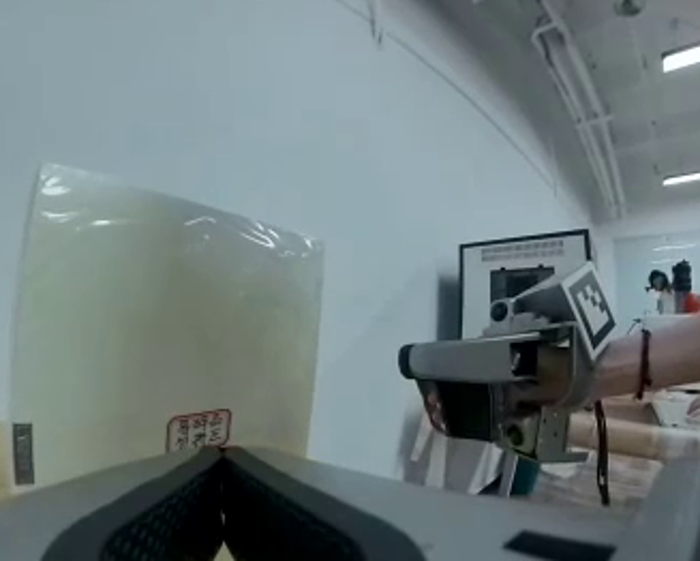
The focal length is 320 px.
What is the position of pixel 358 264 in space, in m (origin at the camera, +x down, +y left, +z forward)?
(-0.043, -0.024, 0.888)

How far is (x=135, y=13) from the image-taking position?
488 mm

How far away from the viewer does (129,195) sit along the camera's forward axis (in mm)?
146

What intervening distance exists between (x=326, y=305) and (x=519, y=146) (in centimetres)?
201.7

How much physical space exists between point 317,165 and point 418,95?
69.7cm

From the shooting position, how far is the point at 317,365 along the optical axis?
0.766m

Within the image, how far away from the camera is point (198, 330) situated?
18.0 centimetres

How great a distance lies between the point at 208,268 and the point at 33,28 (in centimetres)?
70.6

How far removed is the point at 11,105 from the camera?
31.8 centimetres

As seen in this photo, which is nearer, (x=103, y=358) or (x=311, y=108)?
(x=103, y=358)

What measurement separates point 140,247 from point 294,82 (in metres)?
0.810

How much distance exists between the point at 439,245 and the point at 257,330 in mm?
1064

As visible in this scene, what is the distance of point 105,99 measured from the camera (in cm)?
45.2

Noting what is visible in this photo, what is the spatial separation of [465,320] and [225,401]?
98.4 cm

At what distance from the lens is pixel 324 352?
780mm

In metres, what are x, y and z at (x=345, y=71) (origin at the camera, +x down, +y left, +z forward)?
(-0.644, -0.021, 0.933)

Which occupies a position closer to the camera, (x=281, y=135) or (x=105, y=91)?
(x=105, y=91)

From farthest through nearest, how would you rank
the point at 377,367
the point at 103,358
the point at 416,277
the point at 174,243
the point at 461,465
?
the point at 461,465 → the point at 416,277 → the point at 377,367 → the point at 174,243 → the point at 103,358

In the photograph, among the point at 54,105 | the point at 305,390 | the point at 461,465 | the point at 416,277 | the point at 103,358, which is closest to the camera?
the point at 103,358

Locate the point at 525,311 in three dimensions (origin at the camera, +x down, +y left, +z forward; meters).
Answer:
(0.028, -0.166, 0.310)

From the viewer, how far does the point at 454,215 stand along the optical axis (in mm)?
1305

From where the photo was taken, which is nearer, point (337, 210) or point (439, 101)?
point (337, 210)

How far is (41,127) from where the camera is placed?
363 millimetres
